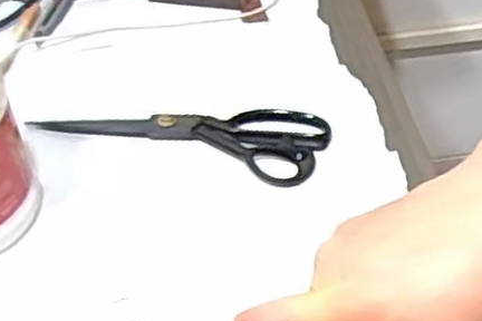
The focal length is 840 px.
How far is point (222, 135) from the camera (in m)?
0.726
